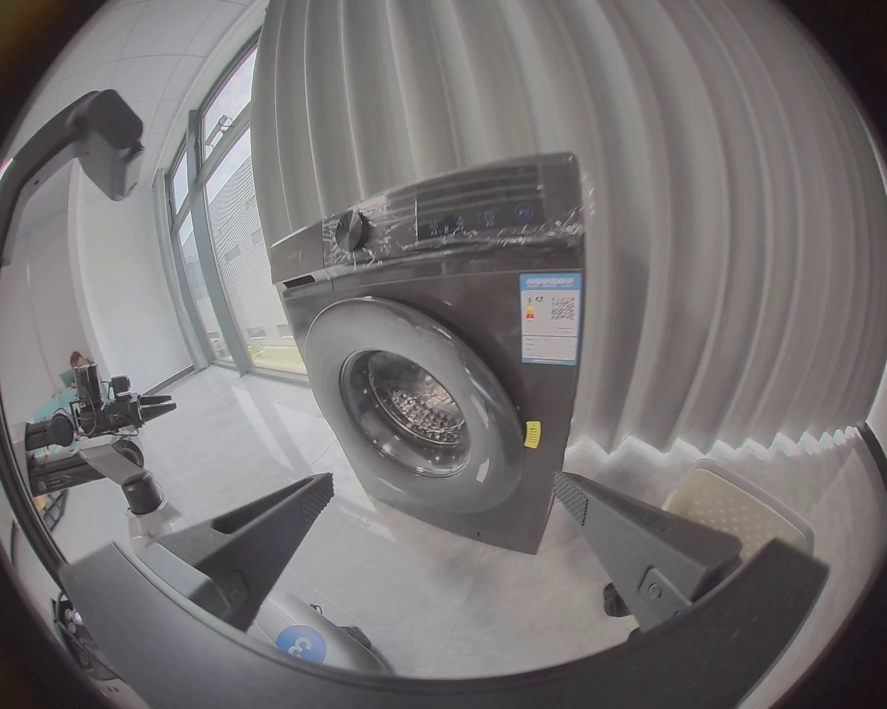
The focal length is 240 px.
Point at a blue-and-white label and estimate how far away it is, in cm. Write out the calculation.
Position in the image: (551, 317)
Endpoints: (521, 318), (580, 318)
Size in pixels = 580 - 521 = 59 px
Physical size ≈ 6.7 cm
Distance from the camera = focal length · physical size / size in pixels = 240 · 6.7 / 59 = 27.3 cm
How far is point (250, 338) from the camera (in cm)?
193.8
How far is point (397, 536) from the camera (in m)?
0.630
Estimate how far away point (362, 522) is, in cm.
67.9
